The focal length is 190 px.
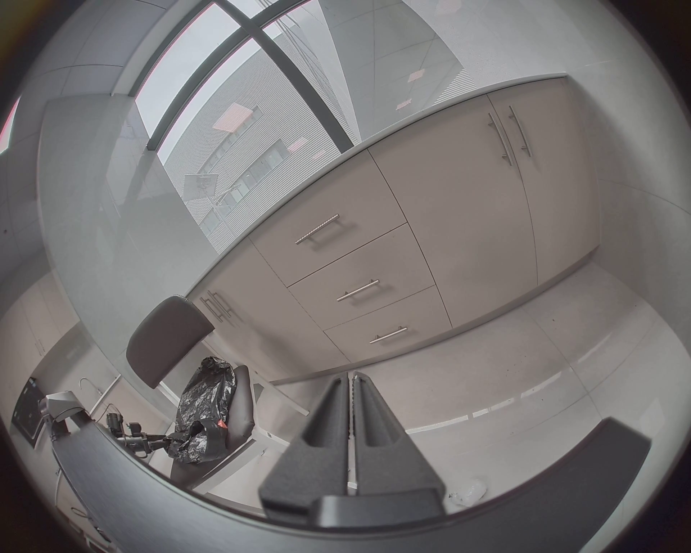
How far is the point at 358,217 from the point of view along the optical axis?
49.2 centimetres

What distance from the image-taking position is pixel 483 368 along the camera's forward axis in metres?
0.530

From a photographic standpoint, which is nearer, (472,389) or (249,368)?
(472,389)

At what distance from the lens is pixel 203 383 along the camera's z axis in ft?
1.680

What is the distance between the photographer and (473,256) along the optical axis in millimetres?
496

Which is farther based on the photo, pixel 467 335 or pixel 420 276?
pixel 467 335

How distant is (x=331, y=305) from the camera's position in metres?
0.647

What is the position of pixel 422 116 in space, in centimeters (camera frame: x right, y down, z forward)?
(18.7, -38.7, 34.5)

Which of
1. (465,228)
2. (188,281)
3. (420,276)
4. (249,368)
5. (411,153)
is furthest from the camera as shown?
(188,281)

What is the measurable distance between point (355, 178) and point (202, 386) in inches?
32.77

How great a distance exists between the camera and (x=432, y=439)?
0.439 m

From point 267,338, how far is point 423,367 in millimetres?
690

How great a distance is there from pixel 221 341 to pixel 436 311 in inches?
31.29

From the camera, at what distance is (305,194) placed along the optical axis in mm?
480

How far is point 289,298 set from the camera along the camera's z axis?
658mm

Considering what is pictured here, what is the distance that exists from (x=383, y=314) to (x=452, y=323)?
0.267 meters

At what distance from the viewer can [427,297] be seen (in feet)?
1.913

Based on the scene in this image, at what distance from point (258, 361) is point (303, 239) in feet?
2.497

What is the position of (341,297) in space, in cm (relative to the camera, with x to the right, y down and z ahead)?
(-1.2, 6.8, 61.0)

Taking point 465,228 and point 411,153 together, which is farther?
point 465,228

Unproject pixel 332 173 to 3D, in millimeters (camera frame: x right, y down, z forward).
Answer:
(-34, -267, 444)

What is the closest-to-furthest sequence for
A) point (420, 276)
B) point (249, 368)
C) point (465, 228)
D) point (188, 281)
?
point (465, 228) → point (420, 276) → point (249, 368) → point (188, 281)

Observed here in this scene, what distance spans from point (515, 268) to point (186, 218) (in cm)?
190.0
